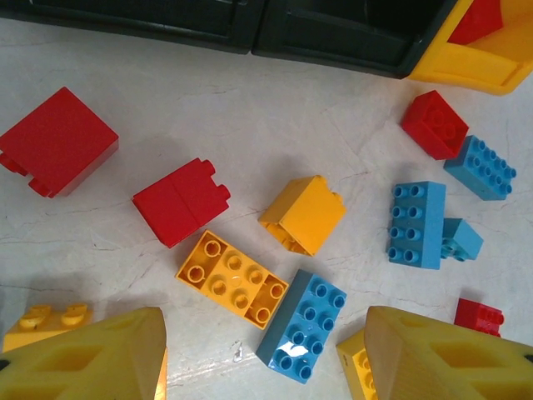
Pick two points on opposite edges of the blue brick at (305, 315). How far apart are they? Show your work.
Actual span ≈ 6.3 cm
Opposite edges: (279, 373), (323, 278)
Span in the image = √((323 - 279)² + (373 - 278)²) = 105 px
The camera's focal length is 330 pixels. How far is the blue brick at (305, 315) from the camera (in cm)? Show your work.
Distance from the camera = focal length × actual span / span in the image = 330 × 6.3 / 105 = 19.8 cm
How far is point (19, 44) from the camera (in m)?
0.166
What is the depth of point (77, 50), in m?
0.177
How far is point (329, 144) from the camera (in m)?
0.241
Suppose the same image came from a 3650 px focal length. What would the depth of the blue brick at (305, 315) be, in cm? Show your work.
Distance from the camera = focal length × actual span / span in the image = 3650 × 6.3 / 105 = 219.0 cm
